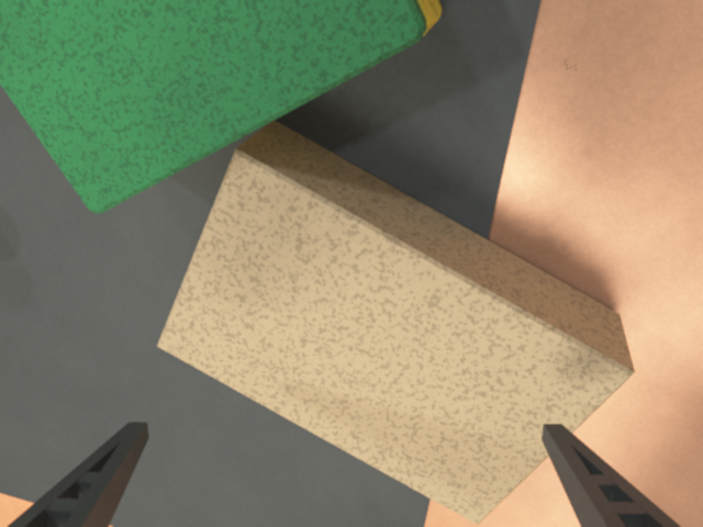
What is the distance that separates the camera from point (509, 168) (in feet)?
0.507

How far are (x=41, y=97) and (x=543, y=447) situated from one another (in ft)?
0.479

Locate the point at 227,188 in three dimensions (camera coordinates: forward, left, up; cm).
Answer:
(14.4, 2.9, 1.8)

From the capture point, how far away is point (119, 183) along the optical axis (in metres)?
0.143

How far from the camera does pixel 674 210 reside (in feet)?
0.493

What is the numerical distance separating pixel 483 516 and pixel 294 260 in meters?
0.091

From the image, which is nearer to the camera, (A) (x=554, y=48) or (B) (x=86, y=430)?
(A) (x=554, y=48)

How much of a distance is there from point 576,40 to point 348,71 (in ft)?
0.180

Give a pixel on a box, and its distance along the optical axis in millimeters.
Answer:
[388,325], 152 millimeters

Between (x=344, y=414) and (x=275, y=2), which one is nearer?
(x=275, y=2)

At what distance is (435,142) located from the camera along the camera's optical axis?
155 mm

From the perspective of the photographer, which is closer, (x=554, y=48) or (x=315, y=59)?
(x=315, y=59)

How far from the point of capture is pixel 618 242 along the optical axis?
0.157m

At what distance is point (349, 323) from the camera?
154 millimetres

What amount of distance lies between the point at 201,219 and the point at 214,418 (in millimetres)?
78

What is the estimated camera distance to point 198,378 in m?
0.212

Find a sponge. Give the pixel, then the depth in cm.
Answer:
(171,73), 12.8 cm

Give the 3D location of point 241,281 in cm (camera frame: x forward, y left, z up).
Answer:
(15.6, 2.8, -0.5)

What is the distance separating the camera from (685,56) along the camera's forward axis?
135mm
